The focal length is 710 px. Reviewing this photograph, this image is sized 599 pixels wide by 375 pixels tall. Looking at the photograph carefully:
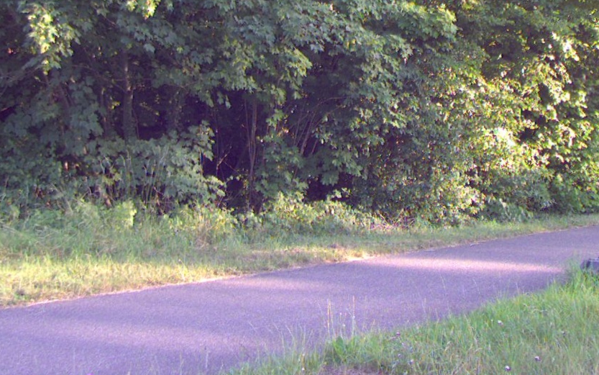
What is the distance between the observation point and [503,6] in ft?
42.7

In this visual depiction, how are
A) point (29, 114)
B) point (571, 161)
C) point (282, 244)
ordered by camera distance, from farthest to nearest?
point (571, 161) > point (29, 114) > point (282, 244)

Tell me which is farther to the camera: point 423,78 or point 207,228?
point 423,78

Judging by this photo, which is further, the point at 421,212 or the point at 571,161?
the point at 571,161

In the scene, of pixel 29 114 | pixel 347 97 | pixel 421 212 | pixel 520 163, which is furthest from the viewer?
pixel 520 163

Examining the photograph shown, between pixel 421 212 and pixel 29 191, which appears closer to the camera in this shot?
pixel 29 191

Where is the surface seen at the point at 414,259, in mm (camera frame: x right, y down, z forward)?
(1411, 847, 8992)

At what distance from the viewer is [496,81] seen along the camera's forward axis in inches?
521

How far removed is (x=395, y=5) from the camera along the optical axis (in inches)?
458

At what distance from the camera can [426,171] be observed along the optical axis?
13.6 m

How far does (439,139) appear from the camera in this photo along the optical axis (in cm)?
1248

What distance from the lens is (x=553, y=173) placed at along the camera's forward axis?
55.3ft

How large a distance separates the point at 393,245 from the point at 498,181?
5.18 meters

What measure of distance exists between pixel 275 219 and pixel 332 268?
244cm

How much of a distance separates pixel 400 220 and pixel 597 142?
6134 mm

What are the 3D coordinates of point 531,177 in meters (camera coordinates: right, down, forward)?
(4.38, -0.19, 13.86)

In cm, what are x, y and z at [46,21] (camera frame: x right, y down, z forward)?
(-284, -179, 778)

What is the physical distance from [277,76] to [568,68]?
7.46m

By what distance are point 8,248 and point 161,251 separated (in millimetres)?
1667

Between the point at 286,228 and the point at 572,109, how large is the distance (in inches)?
332

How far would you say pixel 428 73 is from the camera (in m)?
13.2

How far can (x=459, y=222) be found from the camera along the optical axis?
13.1 meters

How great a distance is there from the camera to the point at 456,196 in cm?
1274
